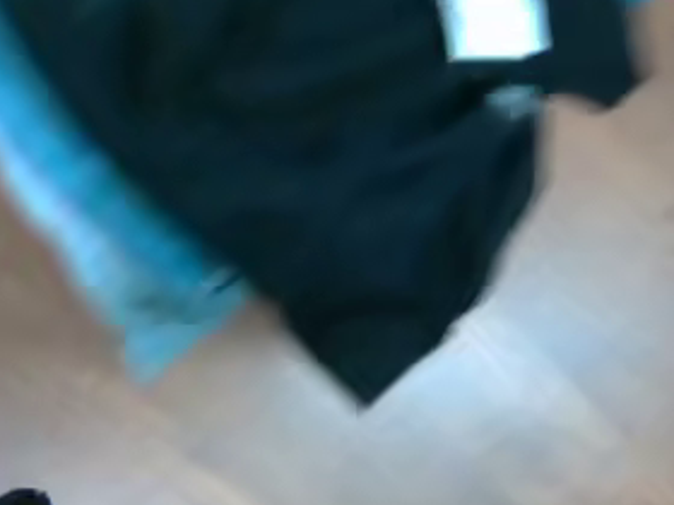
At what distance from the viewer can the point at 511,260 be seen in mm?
431

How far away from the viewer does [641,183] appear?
0.436 meters

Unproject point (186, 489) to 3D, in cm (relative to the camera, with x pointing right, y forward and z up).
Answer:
(-7.7, 42.1, -12.4)

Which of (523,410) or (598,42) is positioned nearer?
(598,42)

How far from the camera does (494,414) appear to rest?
16.91 inches

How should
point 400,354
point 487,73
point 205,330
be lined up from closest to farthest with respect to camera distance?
point 487,73
point 400,354
point 205,330

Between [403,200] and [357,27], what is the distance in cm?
7.2

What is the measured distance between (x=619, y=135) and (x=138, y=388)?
299 millimetres

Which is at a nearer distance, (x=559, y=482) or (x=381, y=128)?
(x=381, y=128)

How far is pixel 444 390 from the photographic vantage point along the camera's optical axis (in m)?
0.428

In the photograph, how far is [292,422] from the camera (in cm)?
42.4

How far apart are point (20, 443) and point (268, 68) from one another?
0.874 ft

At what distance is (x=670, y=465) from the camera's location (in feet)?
1.428

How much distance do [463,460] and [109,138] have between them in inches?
10.33

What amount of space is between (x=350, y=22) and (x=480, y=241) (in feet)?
0.355

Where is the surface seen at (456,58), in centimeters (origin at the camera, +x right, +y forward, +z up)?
(3.6, 23.4, 5.8)

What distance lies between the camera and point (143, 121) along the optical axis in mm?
271

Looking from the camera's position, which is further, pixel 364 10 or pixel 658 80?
pixel 658 80

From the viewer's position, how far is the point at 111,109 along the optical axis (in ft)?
0.892

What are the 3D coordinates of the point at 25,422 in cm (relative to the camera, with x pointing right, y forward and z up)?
(-15.6, 41.8, -8.6)

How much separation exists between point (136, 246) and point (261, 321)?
96 millimetres

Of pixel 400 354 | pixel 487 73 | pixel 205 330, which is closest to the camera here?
pixel 487 73

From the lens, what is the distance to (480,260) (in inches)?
12.29
